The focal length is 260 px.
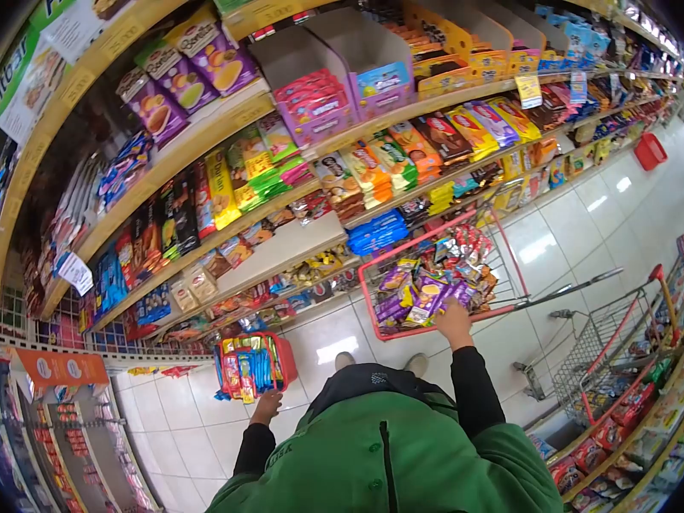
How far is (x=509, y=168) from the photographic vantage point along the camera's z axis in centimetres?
75.7

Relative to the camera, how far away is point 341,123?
14.80 inches

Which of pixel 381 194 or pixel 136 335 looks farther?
pixel 136 335

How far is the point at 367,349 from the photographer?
117.8cm

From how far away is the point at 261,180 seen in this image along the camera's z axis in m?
0.41

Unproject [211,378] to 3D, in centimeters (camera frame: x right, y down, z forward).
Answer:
(-71.3, 66.4, 119.5)

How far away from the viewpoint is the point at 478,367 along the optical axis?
1.276 ft

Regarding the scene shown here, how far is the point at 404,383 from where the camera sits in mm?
414

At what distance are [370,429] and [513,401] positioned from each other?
3.585ft

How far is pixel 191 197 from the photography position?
48.8 cm

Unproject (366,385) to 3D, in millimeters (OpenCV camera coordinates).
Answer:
(41, 215, 401)

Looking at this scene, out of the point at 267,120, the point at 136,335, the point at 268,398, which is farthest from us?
the point at 136,335

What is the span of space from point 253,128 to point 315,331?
1021 millimetres

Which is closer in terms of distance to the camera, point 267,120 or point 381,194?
point 267,120

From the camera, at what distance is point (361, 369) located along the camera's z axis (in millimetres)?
422

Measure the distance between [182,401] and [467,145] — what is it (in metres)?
1.82

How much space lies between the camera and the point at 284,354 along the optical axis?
1.06m

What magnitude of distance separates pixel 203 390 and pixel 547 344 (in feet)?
5.85

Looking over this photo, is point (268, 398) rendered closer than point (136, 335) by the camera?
Yes

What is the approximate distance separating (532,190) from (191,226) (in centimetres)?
126.3

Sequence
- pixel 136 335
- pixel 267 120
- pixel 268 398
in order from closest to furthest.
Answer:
pixel 267 120
pixel 268 398
pixel 136 335

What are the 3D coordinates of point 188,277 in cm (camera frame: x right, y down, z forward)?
(-46.4, 6.3, 69.8)

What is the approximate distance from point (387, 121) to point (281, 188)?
0.22 metres
